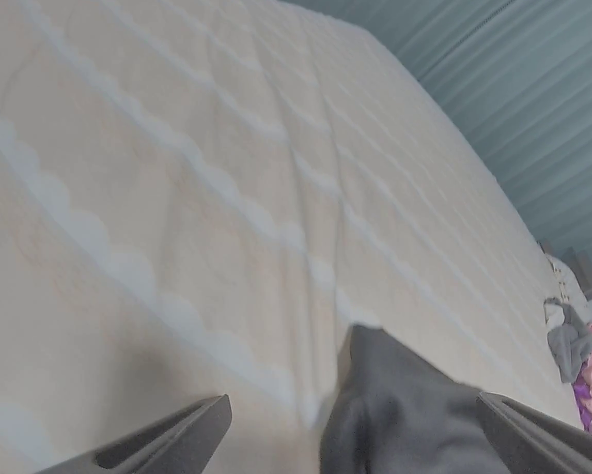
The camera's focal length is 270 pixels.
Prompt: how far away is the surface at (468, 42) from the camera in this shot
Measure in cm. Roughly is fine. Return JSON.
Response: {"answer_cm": 101}

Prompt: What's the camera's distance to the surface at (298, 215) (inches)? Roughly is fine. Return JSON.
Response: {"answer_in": 7}

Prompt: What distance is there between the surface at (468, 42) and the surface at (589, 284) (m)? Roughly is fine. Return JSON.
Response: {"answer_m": 1.58}

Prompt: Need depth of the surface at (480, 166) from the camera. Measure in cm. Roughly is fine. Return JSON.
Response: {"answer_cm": 89}

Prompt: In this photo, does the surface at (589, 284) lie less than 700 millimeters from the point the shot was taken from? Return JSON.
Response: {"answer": false}

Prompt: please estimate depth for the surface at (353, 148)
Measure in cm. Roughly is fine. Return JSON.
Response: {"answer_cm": 29}

